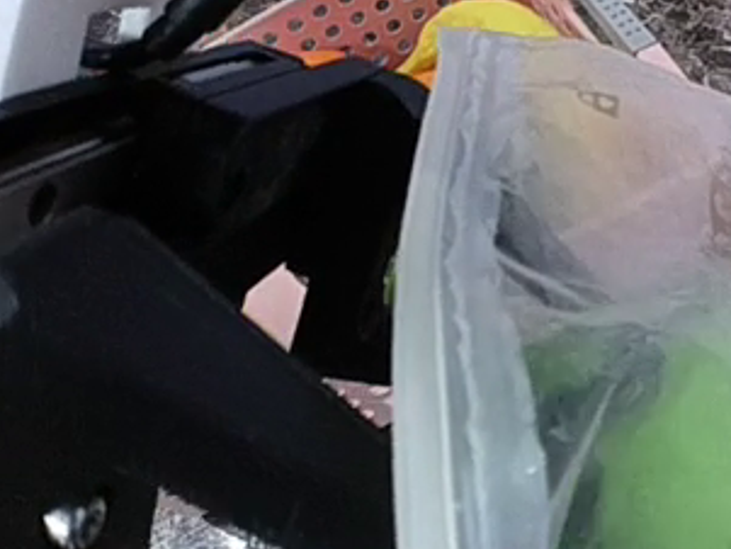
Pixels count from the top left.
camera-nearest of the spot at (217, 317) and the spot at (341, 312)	the spot at (217, 317)
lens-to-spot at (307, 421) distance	8 centimeters
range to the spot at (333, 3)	42 centimeters
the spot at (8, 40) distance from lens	11 centimeters
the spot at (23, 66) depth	11 centimeters
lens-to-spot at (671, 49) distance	41 centimeters
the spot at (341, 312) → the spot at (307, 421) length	9 centimeters
